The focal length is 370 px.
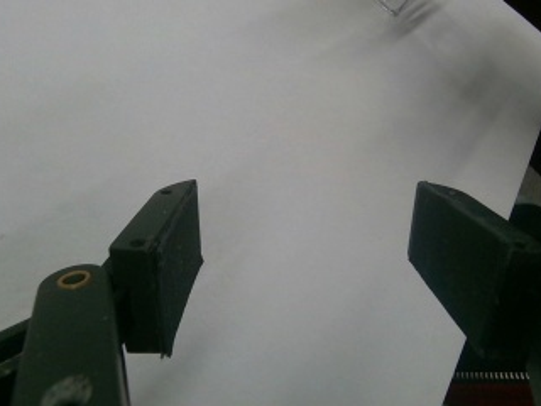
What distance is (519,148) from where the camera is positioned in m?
0.315

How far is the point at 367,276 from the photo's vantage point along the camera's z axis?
0.636 feet

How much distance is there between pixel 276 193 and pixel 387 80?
15.4 cm

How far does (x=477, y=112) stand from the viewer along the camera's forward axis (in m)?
0.315

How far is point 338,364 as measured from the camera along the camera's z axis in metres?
0.166

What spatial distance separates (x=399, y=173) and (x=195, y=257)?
0.178 m

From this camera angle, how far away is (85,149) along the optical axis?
0.166 metres

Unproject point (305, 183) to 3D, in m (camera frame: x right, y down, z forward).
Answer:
(0.019, -0.011, 0.207)

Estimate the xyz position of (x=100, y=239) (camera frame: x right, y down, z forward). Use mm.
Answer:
(-70, 15, 151)

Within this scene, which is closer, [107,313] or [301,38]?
[107,313]

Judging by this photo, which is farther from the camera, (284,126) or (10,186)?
(284,126)

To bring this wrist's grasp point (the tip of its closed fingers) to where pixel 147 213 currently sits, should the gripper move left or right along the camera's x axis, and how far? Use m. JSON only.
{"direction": "left", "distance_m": 0.038}

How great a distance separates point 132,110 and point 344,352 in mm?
156

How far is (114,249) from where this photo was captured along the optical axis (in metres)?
0.070

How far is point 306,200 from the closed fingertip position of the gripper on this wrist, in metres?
0.091

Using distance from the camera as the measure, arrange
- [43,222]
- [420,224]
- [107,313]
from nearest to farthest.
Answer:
[107,313] → [420,224] → [43,222]

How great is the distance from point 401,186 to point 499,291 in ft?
0.556

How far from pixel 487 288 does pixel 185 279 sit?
6.8 cm

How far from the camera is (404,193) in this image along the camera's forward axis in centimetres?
23.4

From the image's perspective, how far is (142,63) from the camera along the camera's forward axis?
202 millimetres

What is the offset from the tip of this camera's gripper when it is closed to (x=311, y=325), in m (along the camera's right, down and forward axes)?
(0.010, 0.055, 0.058)

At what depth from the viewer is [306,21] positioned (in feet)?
0.921

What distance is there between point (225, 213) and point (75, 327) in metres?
0.123

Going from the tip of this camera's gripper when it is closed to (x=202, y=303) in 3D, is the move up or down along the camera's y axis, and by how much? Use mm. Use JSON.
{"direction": "down", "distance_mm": 40}

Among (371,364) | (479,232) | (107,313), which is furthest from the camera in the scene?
(371,364)

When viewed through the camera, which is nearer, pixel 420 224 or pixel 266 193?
pixel 420 224

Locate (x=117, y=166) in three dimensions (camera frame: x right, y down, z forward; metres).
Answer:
(-0.070, -0.017, 0.168)
